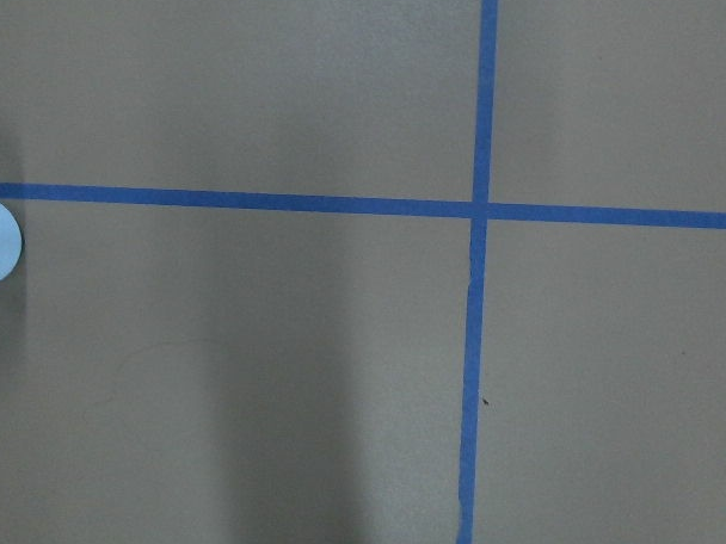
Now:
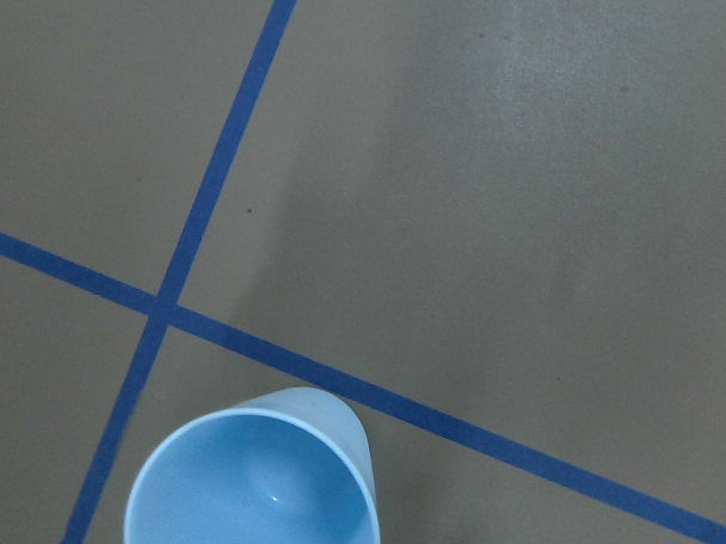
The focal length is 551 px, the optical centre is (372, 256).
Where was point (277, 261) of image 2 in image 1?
out of view
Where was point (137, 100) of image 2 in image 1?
out of view
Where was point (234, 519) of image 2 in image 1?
out of view
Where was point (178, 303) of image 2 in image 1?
out of view
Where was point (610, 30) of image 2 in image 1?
out of view
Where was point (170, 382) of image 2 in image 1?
out of view
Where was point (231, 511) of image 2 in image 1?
out of view
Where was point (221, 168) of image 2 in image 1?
out of view
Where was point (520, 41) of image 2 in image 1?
out of view
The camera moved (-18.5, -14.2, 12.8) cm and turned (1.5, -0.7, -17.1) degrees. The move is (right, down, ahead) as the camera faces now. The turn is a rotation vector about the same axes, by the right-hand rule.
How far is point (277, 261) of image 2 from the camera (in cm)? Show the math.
In image 1: out of view, so can't triangulate
Depth ≈ 24.5 cm
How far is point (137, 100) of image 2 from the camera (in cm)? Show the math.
In image 1: out of view, so can't triangulate
Depth ≈ 25.3 cm
